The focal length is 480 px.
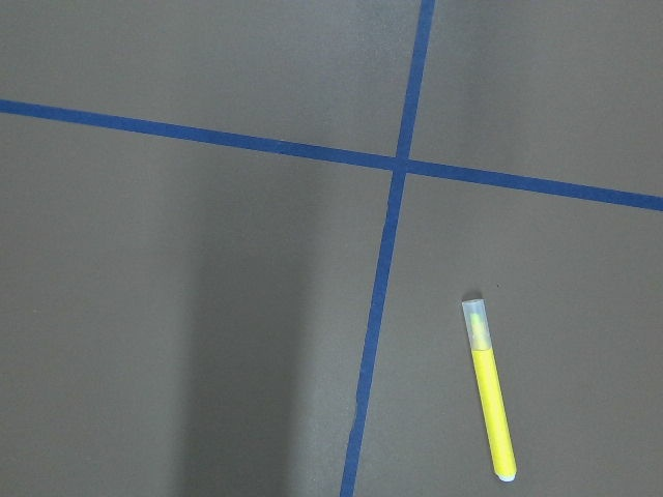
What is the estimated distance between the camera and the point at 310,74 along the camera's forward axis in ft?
1.190

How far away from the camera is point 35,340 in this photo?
14.83 inches

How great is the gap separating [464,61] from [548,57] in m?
0.062

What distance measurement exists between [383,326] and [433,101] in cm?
17.4

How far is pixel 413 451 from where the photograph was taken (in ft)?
1.193

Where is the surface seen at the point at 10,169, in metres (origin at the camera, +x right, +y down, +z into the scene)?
(-0.253, -0.061, 0.376)

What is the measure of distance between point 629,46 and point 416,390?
0.301m

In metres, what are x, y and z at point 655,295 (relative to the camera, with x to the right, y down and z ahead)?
(0.239, 0.036, 0.353)

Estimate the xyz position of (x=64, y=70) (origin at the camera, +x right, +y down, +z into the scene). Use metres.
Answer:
(-0.209, -0.138, 0.373)

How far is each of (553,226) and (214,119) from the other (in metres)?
0.268

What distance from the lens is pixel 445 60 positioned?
35.7cm

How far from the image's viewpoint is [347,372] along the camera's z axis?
0.365 metres

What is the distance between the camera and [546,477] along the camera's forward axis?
0.359 m

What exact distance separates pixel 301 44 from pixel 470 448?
1.092ft

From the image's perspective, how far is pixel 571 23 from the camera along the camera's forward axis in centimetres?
35.3

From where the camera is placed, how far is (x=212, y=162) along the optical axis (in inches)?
14.48

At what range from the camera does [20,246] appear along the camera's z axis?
1.235 ft

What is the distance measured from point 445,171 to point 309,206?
0.106 metres
